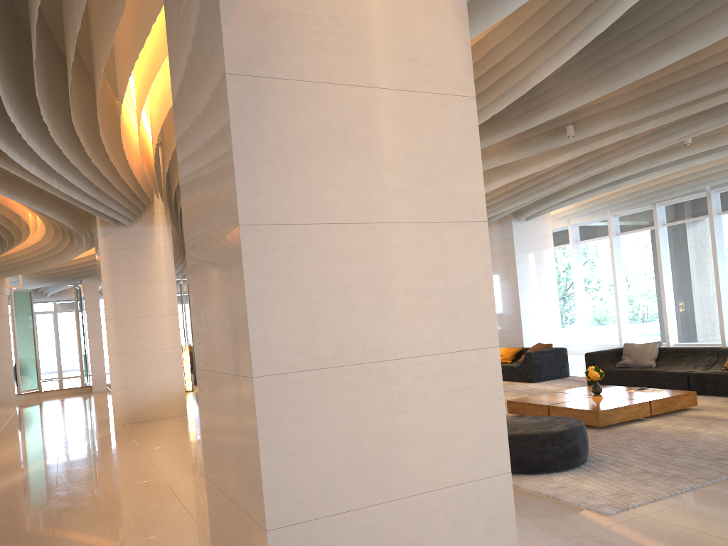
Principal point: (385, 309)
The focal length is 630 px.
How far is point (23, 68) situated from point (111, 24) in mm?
2312

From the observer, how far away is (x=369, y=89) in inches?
113

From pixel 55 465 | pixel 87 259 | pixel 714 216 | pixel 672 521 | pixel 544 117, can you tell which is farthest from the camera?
pixel 87 259

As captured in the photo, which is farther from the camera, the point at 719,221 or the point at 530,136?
the point at 719,221

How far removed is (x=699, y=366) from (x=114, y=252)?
9773 mm

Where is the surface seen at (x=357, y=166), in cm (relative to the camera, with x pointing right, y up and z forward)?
(-13, 64, 283)

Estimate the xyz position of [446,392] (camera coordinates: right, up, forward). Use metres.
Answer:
(0.29, -0.39, 2.98)

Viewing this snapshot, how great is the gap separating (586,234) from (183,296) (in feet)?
43.0

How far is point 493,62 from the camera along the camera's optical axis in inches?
236

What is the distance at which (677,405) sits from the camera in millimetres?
7401

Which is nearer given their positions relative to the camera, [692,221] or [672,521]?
[672,521]

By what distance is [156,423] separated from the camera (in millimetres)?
10927

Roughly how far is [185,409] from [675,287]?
10983 millimetres

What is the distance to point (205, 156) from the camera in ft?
9.91

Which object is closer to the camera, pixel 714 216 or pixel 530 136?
pixel 530 136

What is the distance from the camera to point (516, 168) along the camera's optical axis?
1011 cm

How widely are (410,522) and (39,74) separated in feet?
18.7

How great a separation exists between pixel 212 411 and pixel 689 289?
13.3m

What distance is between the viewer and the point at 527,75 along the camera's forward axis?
6055mm

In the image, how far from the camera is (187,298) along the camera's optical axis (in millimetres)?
28507

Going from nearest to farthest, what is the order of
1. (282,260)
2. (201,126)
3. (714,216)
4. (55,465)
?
(282,260) → (201,126) → (55,465) → (714,216)

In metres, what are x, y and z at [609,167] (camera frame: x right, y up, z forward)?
(3.58, 2.27, 10.09)

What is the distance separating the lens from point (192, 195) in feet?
11.1
